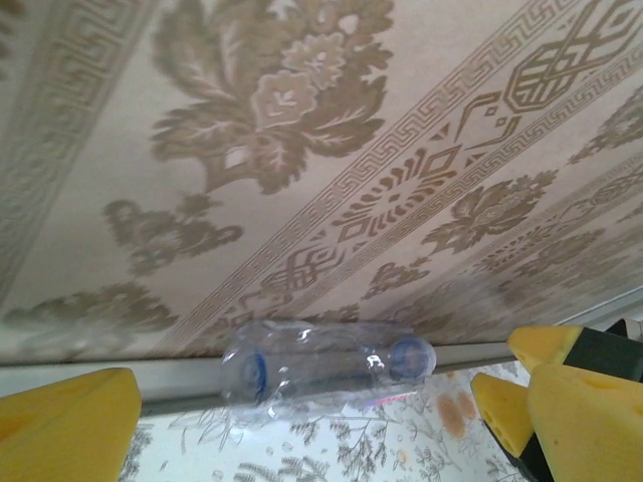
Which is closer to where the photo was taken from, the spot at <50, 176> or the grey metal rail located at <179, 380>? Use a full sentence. The nearer to the camera, of the spot at <50, 176> and the grey metal rail located at <179, 380>, is the spot at <50, 176>.
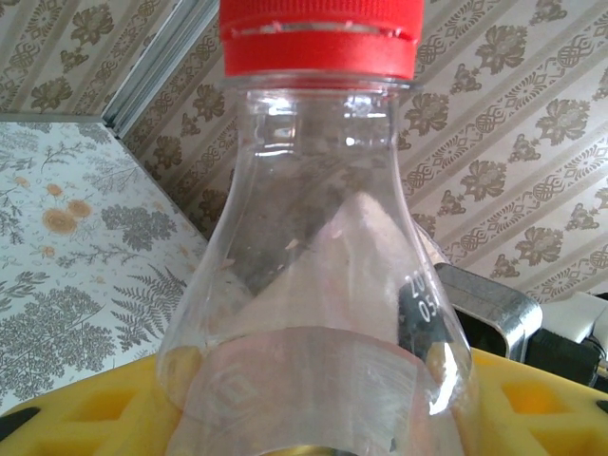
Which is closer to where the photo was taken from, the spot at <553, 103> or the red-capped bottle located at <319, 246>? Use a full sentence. The nearer to the camera, of the spot at <553, 103> and the red-capped bottle located at <319, 246>, is the red-capped bottle located at <319, 246>.
